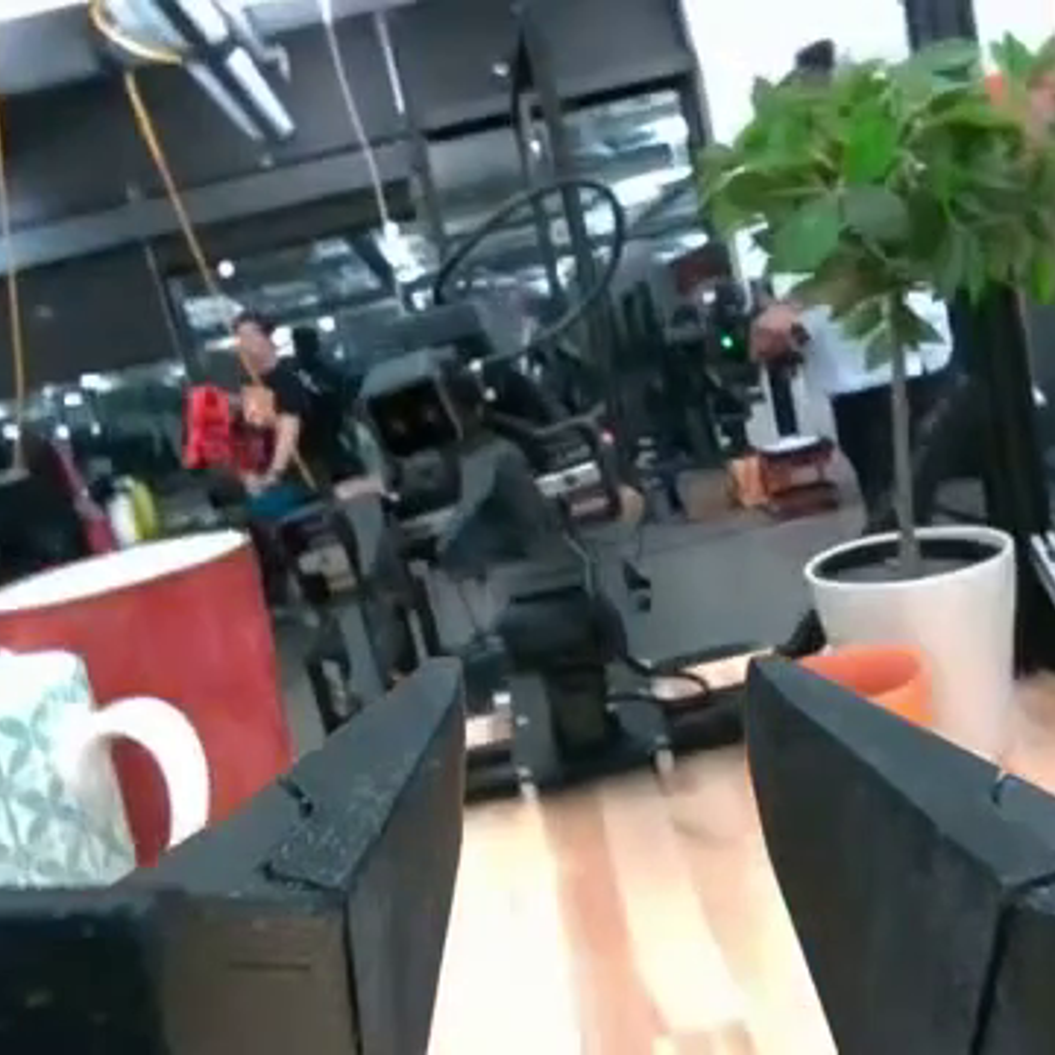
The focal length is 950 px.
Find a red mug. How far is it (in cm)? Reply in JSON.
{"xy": [153, 611], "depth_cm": 32.4}
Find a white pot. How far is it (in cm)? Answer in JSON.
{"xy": [942, 613], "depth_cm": 64.2}
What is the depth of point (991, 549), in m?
0.70
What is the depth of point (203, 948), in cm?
3.8
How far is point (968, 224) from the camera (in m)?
0.58
